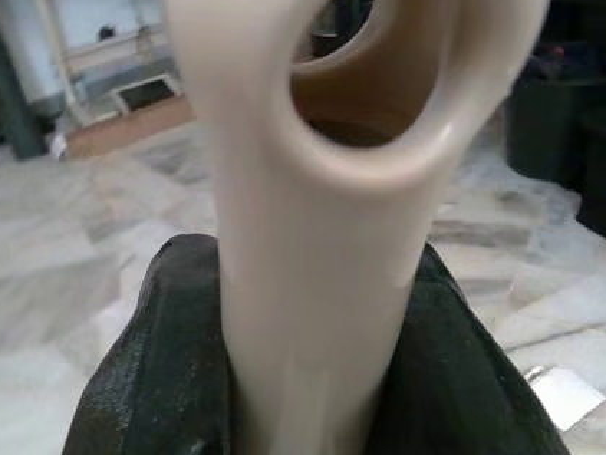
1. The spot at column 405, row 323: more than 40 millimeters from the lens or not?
Yes.
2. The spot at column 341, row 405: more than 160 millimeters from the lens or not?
No.
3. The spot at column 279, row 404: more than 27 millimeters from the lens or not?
Yes.
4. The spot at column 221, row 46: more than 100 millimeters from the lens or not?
No.
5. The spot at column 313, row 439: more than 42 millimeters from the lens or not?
Yes.
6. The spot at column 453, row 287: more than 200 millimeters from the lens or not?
No.
